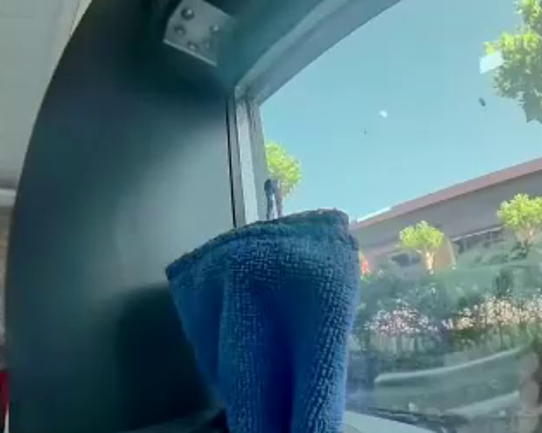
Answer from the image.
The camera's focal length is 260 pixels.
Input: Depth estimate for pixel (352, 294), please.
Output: Somewhere near 7.3 cm.
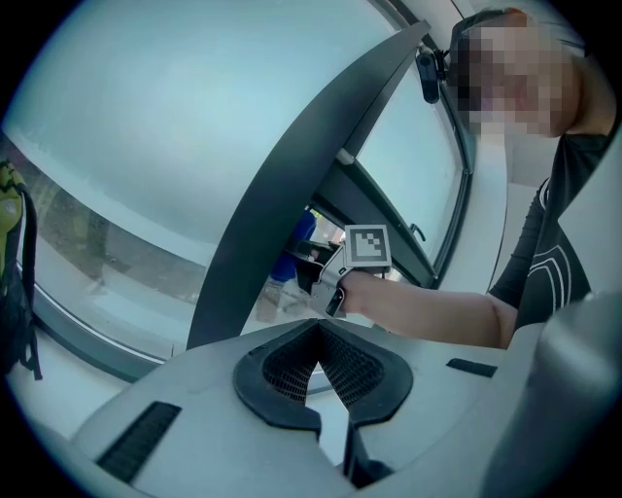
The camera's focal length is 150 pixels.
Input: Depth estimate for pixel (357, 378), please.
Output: Somewhere near 6.4 cm.
